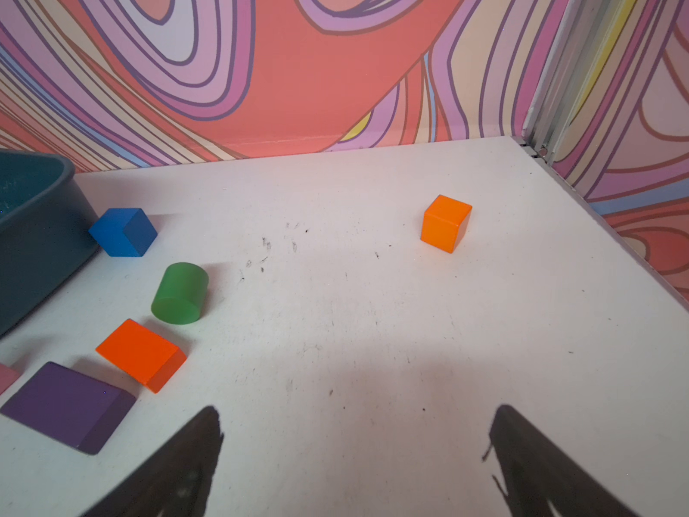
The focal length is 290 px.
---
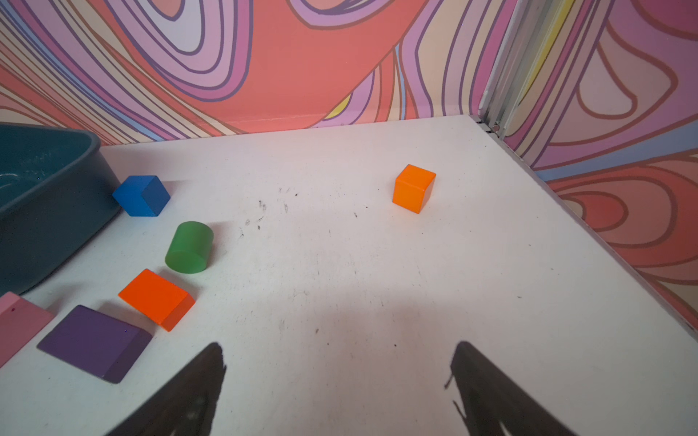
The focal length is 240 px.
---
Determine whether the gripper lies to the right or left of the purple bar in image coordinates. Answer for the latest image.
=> right
